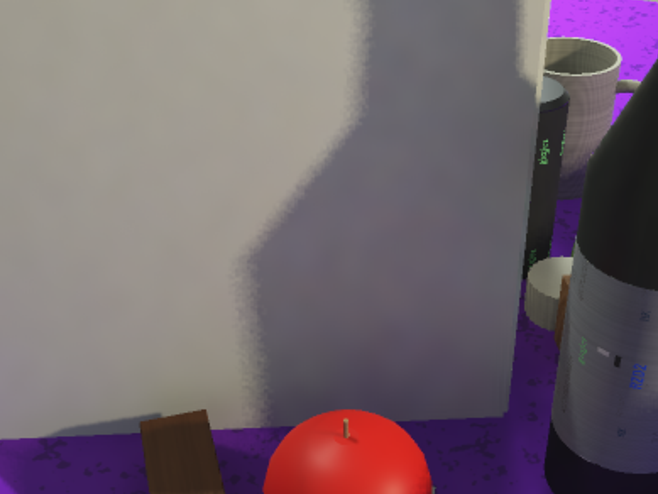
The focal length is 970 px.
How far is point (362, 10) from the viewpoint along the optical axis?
1.424 feet

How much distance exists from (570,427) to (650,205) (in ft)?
0.449

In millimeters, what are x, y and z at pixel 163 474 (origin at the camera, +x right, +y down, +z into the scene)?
(-86, 118, 498)

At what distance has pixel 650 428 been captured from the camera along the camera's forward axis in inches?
17.91

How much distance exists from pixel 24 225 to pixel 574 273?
26.9 centimetres

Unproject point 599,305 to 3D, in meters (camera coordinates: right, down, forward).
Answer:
(0.122, 0.026, 0.435)

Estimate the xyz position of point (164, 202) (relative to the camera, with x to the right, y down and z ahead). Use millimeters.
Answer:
(-81, -22, 483)

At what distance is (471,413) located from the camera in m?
0.565

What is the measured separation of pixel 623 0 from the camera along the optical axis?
1155 millimetres

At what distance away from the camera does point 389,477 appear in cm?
43.7

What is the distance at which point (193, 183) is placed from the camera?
478 millimetres

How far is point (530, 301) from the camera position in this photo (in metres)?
0.641

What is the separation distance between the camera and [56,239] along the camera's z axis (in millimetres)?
493

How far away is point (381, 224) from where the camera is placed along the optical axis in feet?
1.617

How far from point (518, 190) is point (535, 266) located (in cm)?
17.7
